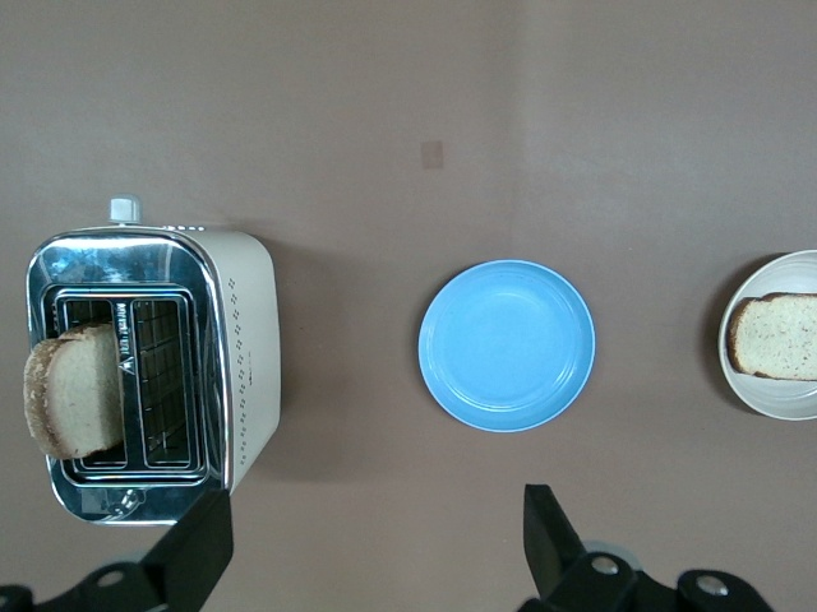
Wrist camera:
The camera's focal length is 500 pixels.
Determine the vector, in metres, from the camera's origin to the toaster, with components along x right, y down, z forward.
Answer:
(-0.175, -0.014, 0.380)
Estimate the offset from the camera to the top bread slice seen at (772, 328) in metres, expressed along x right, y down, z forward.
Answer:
(0.412, 0.019, 0.560)
